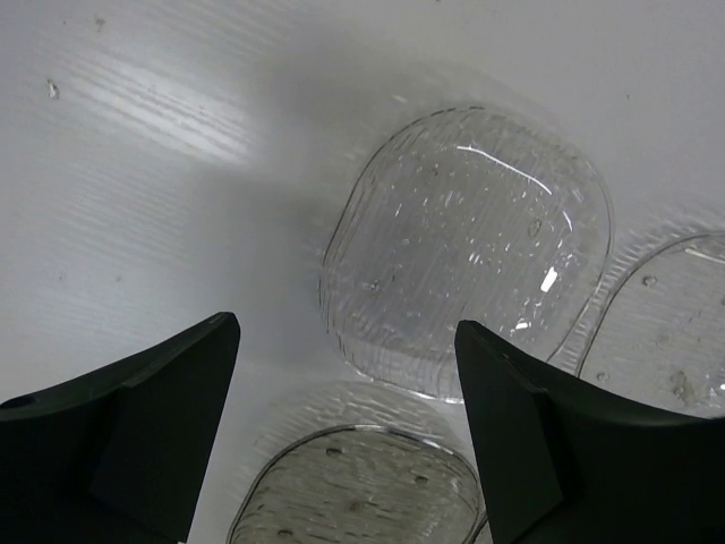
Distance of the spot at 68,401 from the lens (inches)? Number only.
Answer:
3.0
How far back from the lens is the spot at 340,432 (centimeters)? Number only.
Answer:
25.5
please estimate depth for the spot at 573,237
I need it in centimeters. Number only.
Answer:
24.1
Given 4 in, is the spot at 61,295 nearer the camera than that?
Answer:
no
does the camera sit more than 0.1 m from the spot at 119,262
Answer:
yes
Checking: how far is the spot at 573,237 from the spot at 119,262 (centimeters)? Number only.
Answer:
23.0
